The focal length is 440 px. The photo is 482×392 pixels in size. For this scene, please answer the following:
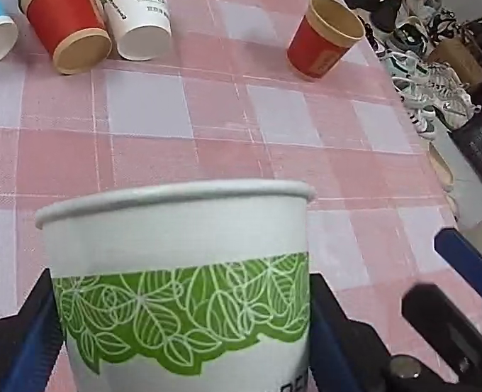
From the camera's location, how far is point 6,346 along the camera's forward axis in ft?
0.257

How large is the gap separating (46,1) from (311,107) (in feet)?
1.013

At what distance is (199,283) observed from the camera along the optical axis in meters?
0.080

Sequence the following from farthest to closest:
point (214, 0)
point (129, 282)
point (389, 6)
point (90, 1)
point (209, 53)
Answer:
point (389, 6) → point (214, 0) → point (209, 53) → point (90, 1) → point (129, 282)

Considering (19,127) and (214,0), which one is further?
(214,0)

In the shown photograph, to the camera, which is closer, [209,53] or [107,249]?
[107,249]

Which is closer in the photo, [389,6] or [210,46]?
[210,46]

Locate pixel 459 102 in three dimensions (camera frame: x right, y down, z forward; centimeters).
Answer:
(87.5, -34.9, 155.0)

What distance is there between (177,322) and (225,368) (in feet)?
0.044

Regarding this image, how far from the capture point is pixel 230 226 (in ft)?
0.273

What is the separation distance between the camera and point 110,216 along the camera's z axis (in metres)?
0.081

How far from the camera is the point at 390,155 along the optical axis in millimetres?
517

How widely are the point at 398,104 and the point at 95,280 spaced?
587mm

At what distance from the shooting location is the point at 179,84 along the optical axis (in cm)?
42.3

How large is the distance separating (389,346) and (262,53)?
0.359 m

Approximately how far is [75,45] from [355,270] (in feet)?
1.063

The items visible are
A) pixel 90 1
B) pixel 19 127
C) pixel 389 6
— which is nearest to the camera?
pixel 19 127

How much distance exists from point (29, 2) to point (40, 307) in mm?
349

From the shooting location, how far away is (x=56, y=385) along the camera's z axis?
0.245 m

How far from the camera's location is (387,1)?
181.3 centimetres

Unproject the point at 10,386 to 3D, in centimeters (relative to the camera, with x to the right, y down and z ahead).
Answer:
(-4.3, 3.8, 7.0)

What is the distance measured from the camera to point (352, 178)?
1.519 feet

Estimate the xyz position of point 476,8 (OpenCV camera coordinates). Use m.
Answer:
(1.363, -1.006, 2.030)
